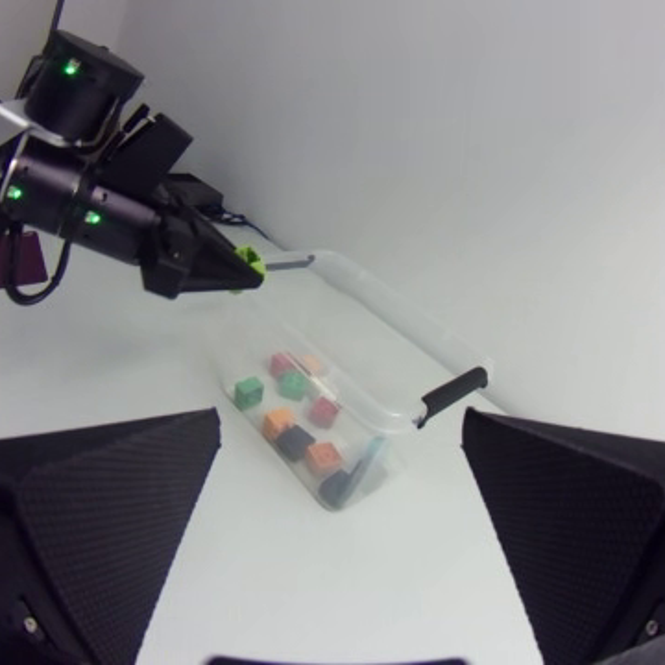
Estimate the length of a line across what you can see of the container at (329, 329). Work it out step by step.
True span ~ 23.3 cm
Edges: (262, 436), (399, 296)
Apparent span = sqrt((399 - 262)**2 + (436 - 296)**2) = 196 px
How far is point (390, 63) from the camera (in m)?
0.72
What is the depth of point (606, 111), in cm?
47.5
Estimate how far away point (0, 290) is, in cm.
53.5
